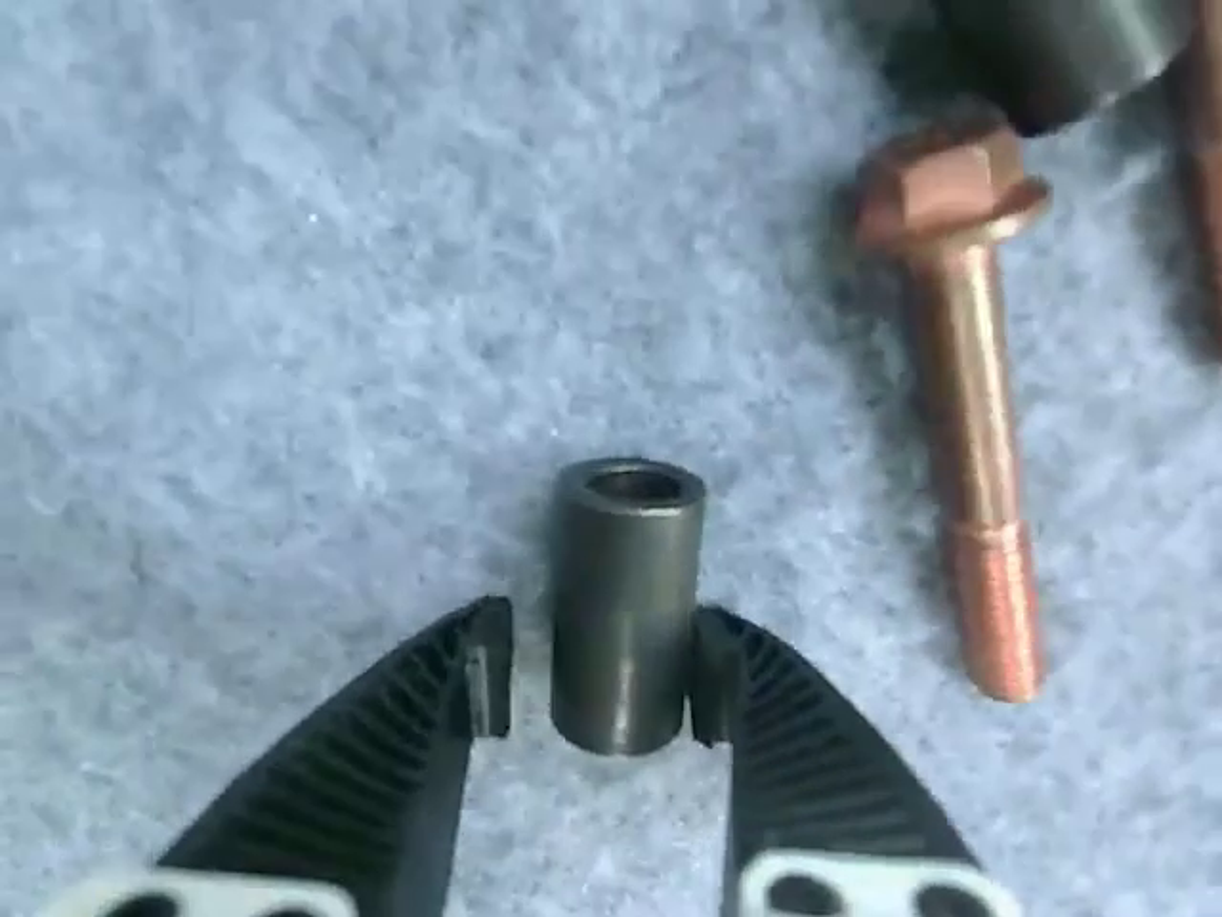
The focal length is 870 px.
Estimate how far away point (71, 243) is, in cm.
9.4
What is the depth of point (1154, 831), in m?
0.129
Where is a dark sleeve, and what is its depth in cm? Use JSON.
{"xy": [629, 562], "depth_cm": 9.4}
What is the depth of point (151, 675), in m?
0.112
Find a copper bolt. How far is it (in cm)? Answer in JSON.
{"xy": [972, 409], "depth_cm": 9.5}
